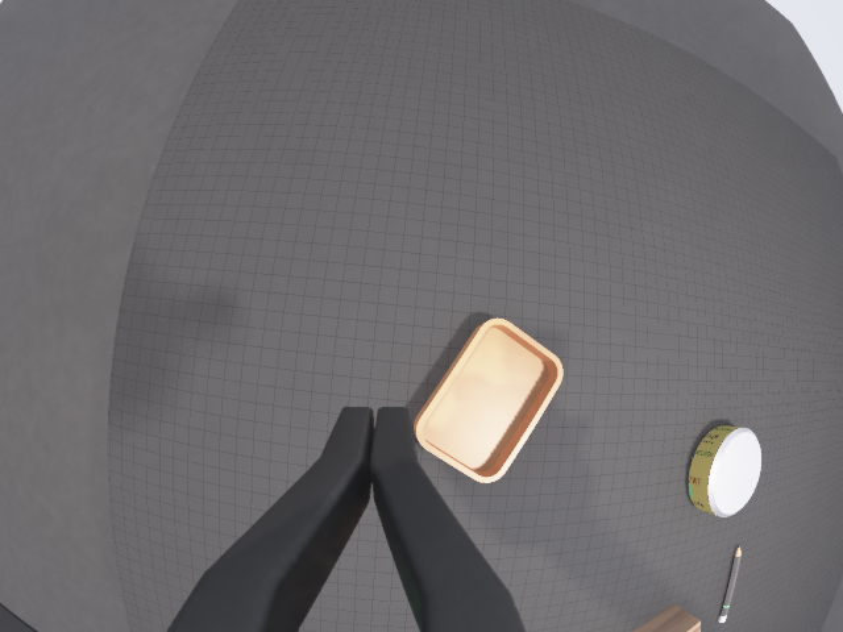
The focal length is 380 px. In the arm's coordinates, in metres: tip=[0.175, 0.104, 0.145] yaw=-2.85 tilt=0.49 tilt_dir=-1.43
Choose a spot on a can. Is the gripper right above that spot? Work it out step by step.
Can: at (725, 470)
Spot straight below the gripper: (379, 397)
Gap right in the picture ≈ 0.290 m
Gap up in the picture ≈ -0.081 m
Picture right, in the arm's axes = (cos(yaw), sin(yaw)) = (cos(-2.85), sin(-2.85)) = (-0.958, -0.287)
Picture up, in the arm's axes = (-sin(yaw), cos(yaw)) = (0.287, -0.958)
Move = gap right × picture right + gap up × picture up = 0.290 × (-0.958, -0.287) + (-0.081) × (0.287, -0.958) = (-0.301, -0.006) m
New position = tip + move = (0.175, 0.104) + (-0.301, -0.006) = (-0.126, 0.098) m
Distance to move = √((-0.301)² + (-0.006)²) = 0.301 m
Lined up (within 0.02 m)? 0.301 ≥ 0.02, so no
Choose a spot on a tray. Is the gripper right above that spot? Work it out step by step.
Tray: at (489, 400)
Spot straight below the gripper: (379, 397)
Gap right in the picture ≈ 0.077 m
Gap up in the picture ≈ -0.003 m
Picture right, in the arm's axes = (cos(yaw), sin(yaw)) = (cos(-2.85), sin(-2.85)) = (-0.958, -0.287)
Picture up, in the arm's axes = (-sin(yaw), cos(yaw)) = (0.287, -0.958)
Move = gap right × picture right + gap up × picture up = 0.077 × (-0.958, -0.287) + (-0.003) × (0.287, -0.958) = (-0.075, -0.019) m
New position = tip + move = (0.175, 0.104) + (-0.075, -0.019) = (0.100, 0.085) m
Distance to move = √((-0.075)² + (-0.019)²) = 0.077 m
Lined up (within 0.02 m)? 0.077 ≥ 0.02, so no
